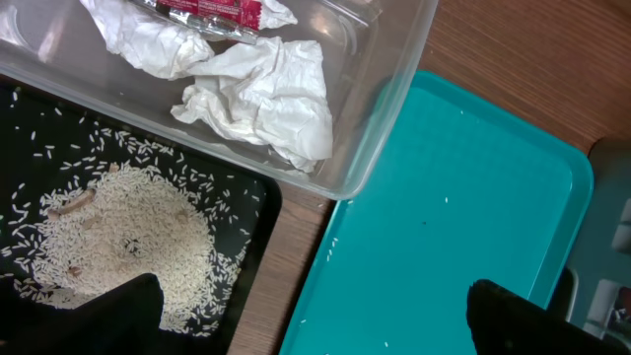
Moving straight along its axis, the tool tip reaches the level of the black tray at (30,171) after one hundred seventy-one millimetres.
Measured left/right from the fingertips, the black tray sits two hundred forty-one millimetres to the left.
